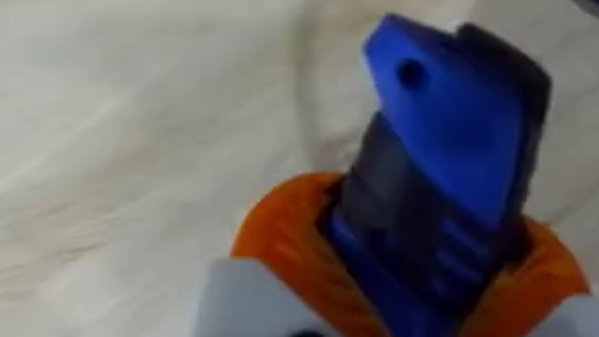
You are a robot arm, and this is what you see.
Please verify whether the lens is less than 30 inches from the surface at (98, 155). yes
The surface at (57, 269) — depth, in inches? 14.3 inches
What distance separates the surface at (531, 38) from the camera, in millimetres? 289 millimetres
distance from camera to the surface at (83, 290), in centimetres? 36.2 centimetres
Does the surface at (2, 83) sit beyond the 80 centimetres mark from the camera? no
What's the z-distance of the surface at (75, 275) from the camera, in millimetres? 361 millimetres
